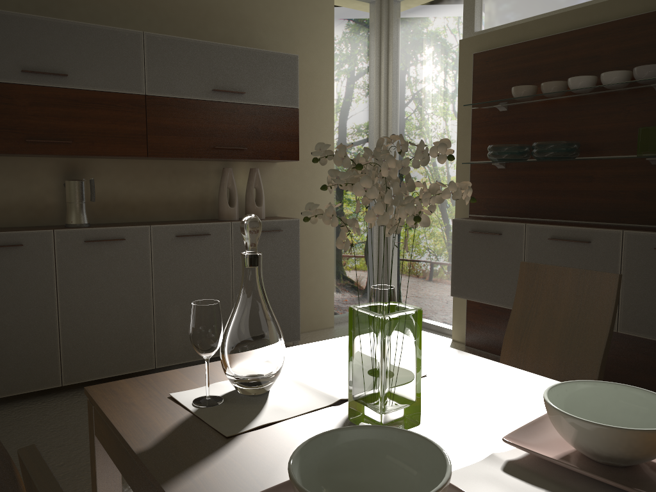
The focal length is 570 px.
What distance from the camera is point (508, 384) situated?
56.2 inches

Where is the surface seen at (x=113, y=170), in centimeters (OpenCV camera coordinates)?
(-147, -51, 388)

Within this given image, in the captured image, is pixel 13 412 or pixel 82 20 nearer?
pixel 13 412

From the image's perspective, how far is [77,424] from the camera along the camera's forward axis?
10.0ft

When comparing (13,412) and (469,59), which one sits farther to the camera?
(469,59)

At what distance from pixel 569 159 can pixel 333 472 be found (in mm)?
3029

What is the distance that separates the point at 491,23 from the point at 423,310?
7.97 feet

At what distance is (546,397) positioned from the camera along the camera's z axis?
3.43ft

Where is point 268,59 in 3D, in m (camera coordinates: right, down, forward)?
(-0.43, -1.35, 4.10)

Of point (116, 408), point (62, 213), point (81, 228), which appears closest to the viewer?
point (116, 408)

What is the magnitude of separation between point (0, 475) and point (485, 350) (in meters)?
3.91

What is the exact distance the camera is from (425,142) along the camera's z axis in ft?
16.2

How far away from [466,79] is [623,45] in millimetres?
1228

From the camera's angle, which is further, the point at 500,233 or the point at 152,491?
the point at 500,233

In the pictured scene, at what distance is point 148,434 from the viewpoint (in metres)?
1.15

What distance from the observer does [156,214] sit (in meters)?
4.08

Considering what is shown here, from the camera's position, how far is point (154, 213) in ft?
13.4

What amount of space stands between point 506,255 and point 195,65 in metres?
2.42

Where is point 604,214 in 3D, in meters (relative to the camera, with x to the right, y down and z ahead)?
(1.71, -0.20, 3.52)

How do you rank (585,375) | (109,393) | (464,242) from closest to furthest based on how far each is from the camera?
(109,393), (585,375), (464,242)

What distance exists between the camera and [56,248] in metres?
3.40

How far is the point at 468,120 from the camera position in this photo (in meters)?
4.39

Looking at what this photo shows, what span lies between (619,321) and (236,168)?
284cm
